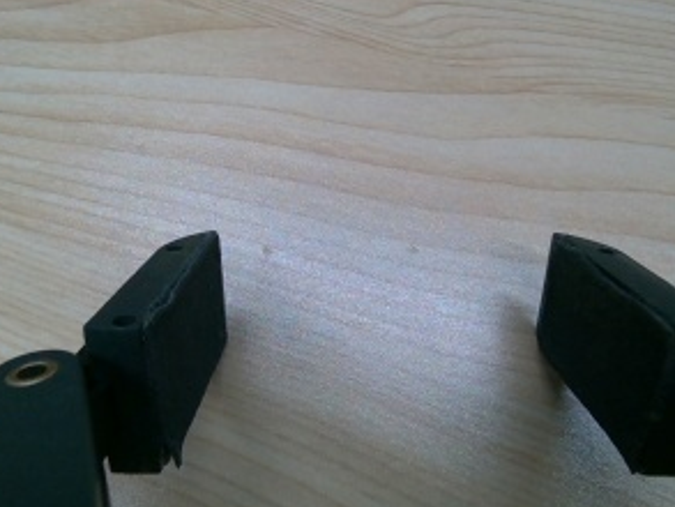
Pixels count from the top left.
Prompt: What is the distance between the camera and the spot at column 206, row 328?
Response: I'd say 82 millimetres.

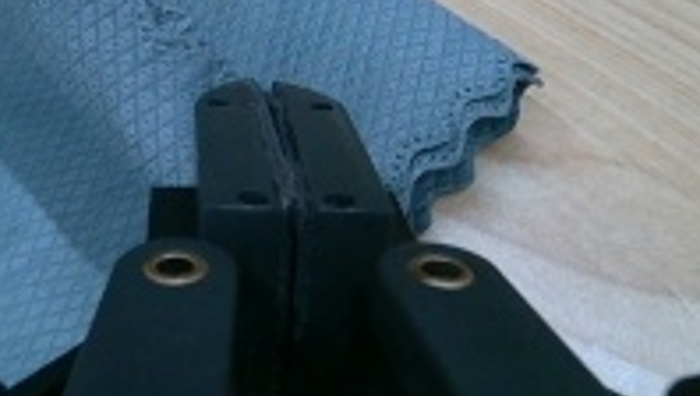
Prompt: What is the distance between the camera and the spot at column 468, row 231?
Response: I'd say 140 millimetres.

